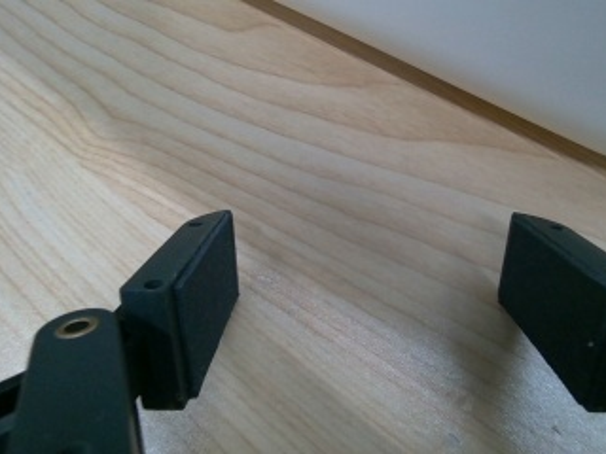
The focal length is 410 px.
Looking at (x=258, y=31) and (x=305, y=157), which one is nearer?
(x=305, y=157)

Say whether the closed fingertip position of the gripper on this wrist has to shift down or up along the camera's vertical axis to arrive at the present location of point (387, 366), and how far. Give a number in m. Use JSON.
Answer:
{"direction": "down", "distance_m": 0.026}

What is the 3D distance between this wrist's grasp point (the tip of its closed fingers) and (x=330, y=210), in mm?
16

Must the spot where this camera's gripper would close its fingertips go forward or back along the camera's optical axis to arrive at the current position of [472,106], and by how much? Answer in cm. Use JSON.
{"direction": "forward", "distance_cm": 2.0}

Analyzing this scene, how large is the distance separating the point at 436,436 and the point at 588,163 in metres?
0.092

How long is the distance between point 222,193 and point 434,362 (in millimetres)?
73

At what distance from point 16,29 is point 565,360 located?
0.205 meters

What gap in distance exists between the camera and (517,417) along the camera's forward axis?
0.288 feet

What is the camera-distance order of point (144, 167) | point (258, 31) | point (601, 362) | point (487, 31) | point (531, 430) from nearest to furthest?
point (601, 362) < point (531, 430) < point (487, 31) < point (144, 167) < point (258, 31)

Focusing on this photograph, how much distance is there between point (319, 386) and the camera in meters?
0.094

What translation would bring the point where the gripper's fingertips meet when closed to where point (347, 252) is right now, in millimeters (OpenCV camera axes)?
(-6, 0, -1)

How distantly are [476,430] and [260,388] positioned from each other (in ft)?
0.161

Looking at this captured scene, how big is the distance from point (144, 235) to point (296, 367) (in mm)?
55

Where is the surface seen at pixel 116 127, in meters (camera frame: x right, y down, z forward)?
(-0.059, -0.032, 0.136)

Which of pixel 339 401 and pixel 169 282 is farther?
pixel 339 401

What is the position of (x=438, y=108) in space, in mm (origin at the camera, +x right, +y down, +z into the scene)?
(45, -39, 132)

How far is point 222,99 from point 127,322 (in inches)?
3.62

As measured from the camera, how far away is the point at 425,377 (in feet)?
0.306

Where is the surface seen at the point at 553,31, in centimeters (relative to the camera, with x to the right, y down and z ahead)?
(6.3, -4.9, 9.7)

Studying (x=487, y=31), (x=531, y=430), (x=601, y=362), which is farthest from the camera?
(x=487, y=31)

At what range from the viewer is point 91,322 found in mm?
66

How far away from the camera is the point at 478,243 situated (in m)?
0.108

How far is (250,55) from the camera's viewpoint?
14.9 centimetres

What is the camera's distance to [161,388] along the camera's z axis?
69mm

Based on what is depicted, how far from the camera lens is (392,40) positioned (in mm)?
126

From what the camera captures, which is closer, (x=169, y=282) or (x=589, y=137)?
(x=169, y=282)

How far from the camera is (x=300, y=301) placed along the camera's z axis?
0.104 metres
